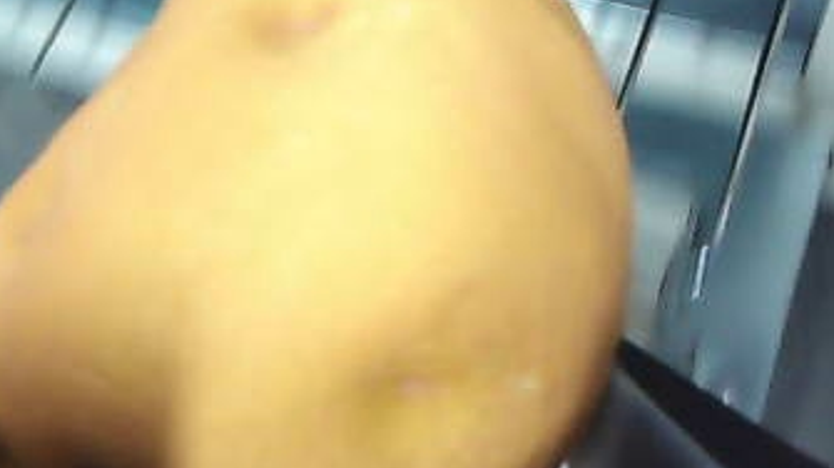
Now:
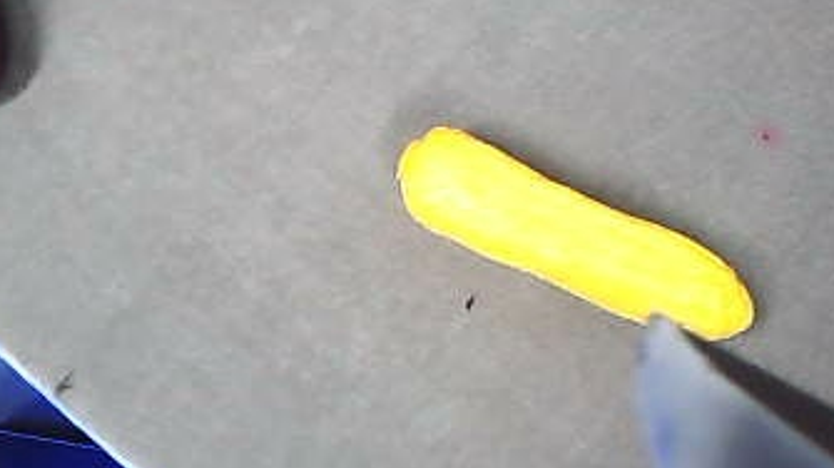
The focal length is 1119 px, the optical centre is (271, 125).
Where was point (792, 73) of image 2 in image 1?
out of view
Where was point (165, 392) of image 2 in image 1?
out of view
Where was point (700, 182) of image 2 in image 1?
out of view
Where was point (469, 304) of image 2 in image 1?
out of view
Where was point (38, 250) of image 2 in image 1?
out of view
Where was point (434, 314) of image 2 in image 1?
out of view
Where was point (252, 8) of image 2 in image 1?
out of view
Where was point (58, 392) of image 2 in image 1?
out of view
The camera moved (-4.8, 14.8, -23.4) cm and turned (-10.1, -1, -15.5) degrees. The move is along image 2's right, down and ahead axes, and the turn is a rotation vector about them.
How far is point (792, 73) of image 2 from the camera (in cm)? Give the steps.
In image 1: out of view, so can't triangulate
Estimated depth: about 44.1 cm
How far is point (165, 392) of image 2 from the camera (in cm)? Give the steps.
In image 1: out of view, so can't triangulate
Estimated depth: about 43.3 cm
